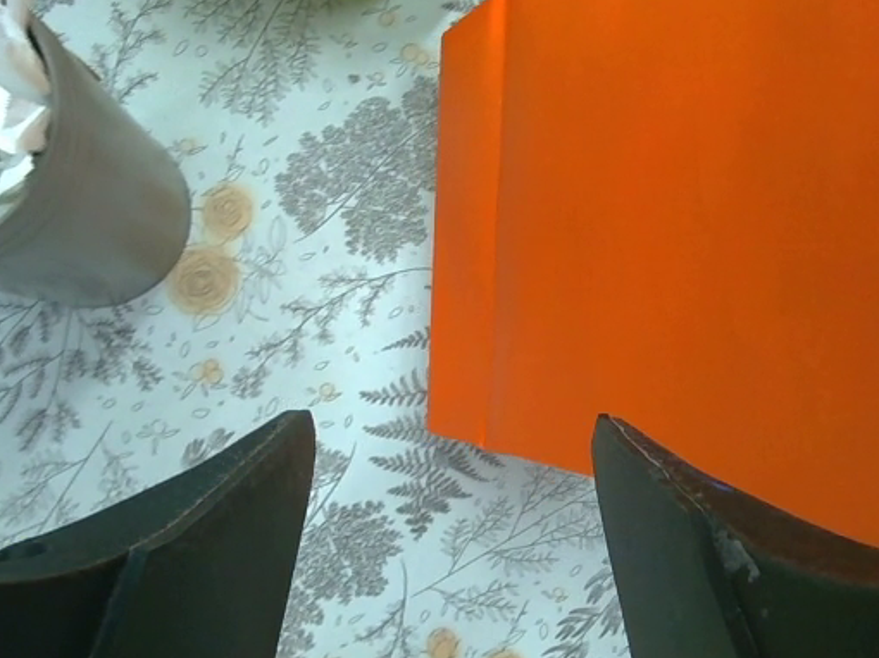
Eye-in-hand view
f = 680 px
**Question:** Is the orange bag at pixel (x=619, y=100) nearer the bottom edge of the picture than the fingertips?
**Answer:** No.

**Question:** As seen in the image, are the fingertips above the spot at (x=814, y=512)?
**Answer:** Yes.

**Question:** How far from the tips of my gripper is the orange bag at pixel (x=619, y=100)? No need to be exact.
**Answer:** Roughly 6 inches.

